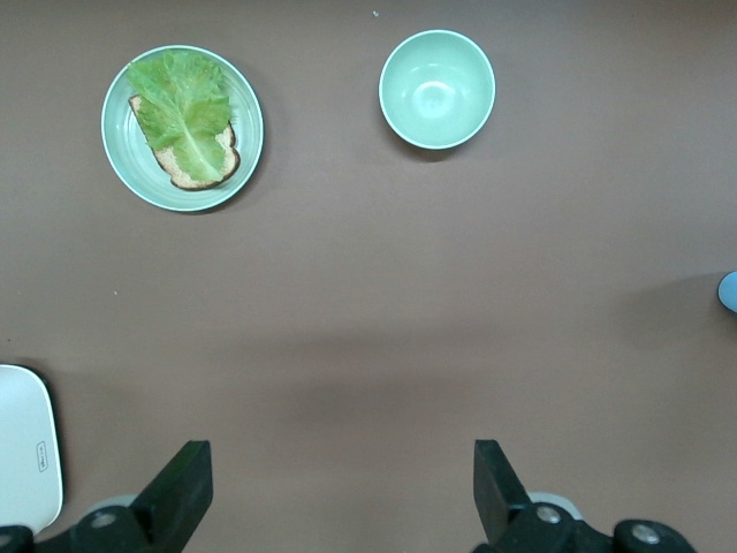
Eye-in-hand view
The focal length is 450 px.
estimated depth of the spot at (715, 119) (centimeters):
57.4
the spot at (258, 108) camera depth (centimeters):
54.8
the spot at (188, 426) distance from lens (centimeters):
61.6
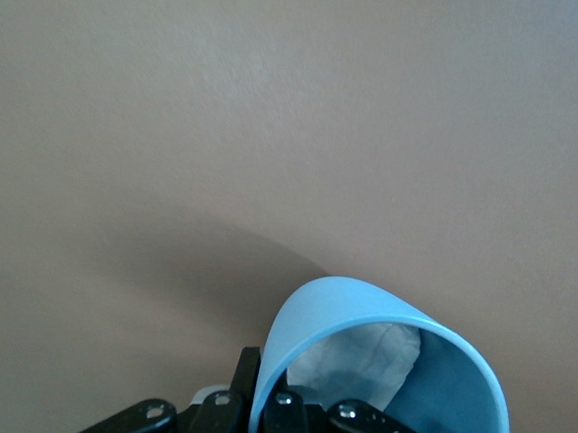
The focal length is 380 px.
estimated depth of the spot at (70, 297) (centimeters):
22.5
the spot at (502, 154) camera depth (centimeters):
22.5
the spot at (109, 216) distance from lens (centimeters):
22.1
